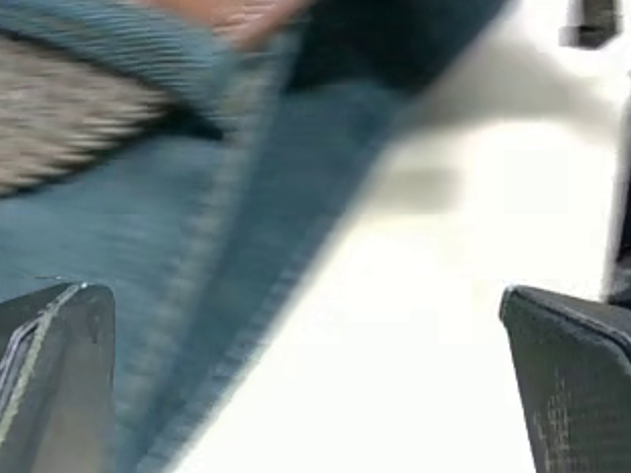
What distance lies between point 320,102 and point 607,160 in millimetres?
157

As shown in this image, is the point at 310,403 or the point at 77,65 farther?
the point at 310,403

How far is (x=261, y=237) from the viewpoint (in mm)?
174

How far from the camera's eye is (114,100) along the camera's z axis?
14.5cm

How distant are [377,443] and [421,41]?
11.1cm

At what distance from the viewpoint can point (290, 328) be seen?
0.193 metres

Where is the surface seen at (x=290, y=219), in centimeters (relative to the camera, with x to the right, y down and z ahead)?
(-0.6, -0.4, 18.2)

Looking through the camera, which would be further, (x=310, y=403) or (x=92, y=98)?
(x=310, y=403)

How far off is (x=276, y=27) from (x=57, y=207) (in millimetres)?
54

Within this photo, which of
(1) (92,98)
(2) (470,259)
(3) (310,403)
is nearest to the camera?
(1) (92,98)

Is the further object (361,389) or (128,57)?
(361,389)

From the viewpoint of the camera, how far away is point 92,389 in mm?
82

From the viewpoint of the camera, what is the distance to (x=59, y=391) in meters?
0.069

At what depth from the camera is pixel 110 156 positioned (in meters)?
0.146

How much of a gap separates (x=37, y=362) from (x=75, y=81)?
0.282 ft

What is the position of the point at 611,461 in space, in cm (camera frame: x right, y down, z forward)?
(2.7, 2.1, 7.4)

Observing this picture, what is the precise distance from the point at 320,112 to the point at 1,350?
0.473 ft

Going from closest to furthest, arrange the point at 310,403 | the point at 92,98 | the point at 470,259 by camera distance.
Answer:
the point at 92,98, the point at 310,403, the point at 470,259

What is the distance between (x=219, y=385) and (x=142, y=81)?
0.198 feet

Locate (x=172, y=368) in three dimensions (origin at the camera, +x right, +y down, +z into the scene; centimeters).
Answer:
(-2.7, 2.5, 14.9)

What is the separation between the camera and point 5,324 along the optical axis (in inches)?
2.83

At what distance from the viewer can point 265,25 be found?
154mm

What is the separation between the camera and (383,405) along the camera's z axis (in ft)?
0.656
